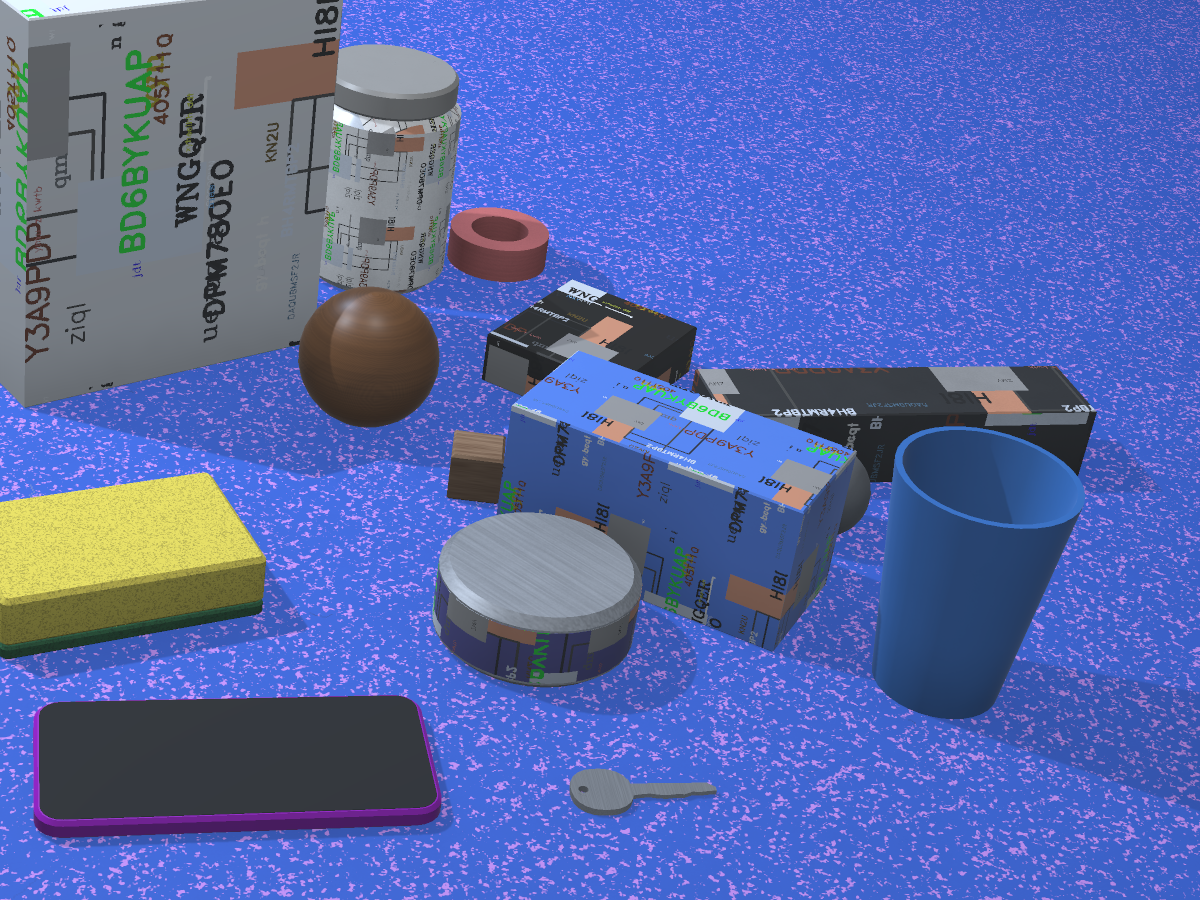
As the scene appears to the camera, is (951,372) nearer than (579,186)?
Yes

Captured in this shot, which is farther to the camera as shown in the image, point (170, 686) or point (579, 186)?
point (579, 186)

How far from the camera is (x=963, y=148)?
4.844 ft

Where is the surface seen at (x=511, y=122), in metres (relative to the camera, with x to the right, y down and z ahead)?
(-0.056, -0.209, 1.404)

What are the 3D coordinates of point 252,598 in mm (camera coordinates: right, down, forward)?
(-143, 61, 904)

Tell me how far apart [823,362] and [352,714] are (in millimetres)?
420

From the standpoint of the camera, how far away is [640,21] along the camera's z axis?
5.256ft

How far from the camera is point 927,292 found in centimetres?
127.3

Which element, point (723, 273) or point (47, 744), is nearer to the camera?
point (47, 744)

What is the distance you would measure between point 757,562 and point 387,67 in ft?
1.222

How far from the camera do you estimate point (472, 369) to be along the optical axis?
1117 millimetres

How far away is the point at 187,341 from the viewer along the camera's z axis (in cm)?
106.5

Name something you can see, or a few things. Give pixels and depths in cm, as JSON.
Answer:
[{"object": "sponge", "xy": [123, 564], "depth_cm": 87.9}, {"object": "cup", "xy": [966, 564], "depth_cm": 86.8}]

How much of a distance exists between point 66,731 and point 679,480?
10.68 inches

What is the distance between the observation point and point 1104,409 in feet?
3.866

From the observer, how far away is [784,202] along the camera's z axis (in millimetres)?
1356

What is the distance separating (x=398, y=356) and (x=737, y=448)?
0.174 m

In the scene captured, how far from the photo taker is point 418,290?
3.884ft
